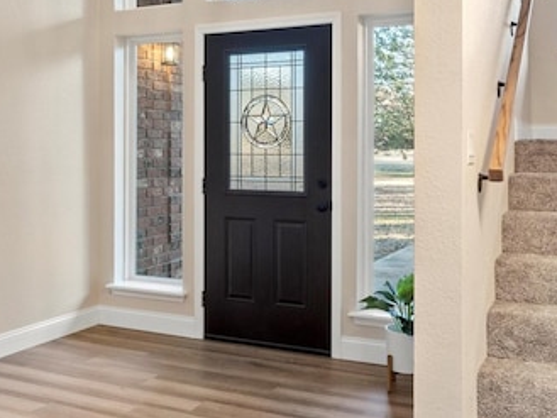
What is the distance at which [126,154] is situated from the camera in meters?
5.08

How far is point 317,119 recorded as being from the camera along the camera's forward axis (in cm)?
428

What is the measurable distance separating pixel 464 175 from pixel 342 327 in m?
2.01

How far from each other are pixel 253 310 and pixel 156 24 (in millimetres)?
2076

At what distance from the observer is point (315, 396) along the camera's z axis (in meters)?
3.66

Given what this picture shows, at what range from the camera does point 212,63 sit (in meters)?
4.60

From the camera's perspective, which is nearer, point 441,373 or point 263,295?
point 441,373

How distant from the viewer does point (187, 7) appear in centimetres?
464

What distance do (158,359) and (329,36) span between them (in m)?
2.24

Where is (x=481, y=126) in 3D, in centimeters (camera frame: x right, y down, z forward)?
(83, -34, 280)

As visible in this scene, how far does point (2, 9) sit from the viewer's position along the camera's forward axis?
4237 mm

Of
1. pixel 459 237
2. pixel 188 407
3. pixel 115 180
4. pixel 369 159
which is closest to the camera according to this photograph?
pixel 459 237

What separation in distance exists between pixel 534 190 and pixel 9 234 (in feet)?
10.3

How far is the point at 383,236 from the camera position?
4297 millimetres

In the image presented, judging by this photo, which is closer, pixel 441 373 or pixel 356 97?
pixel 441 373

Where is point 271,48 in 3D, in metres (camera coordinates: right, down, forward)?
(-0.04, -1.03, 4.39)

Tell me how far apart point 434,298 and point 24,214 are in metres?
2.96

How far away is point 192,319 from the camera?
15.7 ft

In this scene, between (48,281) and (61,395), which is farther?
(48,281)

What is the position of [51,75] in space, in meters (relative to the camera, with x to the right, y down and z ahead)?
(-1.53, -0.90, 4.61)

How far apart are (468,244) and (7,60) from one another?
314 cm

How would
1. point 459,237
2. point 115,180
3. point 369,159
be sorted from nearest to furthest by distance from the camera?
point 459,237
point 369,159
point 115,180

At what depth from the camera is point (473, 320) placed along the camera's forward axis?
2.65 meters
